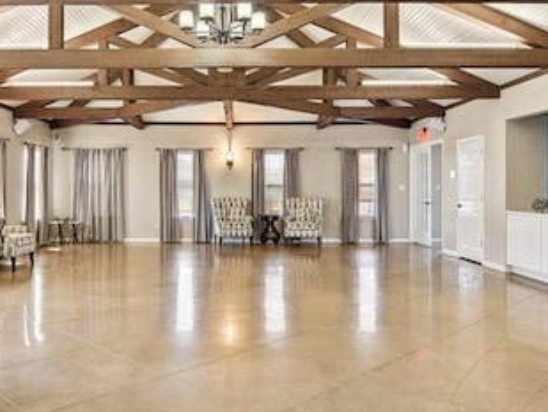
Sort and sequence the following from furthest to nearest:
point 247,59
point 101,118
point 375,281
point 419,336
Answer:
point 101,118 > point 375,281 > point 247,59 > point 419,336

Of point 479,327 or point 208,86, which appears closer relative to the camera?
point 479,327

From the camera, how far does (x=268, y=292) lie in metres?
6.07

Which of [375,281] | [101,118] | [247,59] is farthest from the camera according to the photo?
[101,118]

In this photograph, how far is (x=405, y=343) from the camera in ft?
13.7

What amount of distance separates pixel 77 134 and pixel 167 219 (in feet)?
9.03

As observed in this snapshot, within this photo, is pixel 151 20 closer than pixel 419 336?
No

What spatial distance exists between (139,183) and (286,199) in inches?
127

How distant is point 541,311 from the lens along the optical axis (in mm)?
5383

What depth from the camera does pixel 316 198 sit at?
11257 mm

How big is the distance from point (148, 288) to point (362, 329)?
279 centimetres

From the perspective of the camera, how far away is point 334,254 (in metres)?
9.46

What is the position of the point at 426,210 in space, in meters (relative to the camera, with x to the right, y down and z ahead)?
(3.13, 0.06, 11.05)

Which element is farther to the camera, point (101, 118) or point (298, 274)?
point (101, 118)

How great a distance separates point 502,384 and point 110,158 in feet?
30.4

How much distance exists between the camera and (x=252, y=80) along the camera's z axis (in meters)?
8.68

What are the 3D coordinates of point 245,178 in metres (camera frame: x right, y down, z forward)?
(-0.66, -0.62, 11.21)

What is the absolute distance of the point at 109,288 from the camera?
6148 mm

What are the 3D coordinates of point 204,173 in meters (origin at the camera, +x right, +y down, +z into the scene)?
(-1.54, -0.73, 11.09)

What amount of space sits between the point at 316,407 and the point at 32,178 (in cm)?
869

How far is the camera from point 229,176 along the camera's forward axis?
11171 millimetres

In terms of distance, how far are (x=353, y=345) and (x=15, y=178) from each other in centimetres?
770

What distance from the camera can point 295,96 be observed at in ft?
25.0
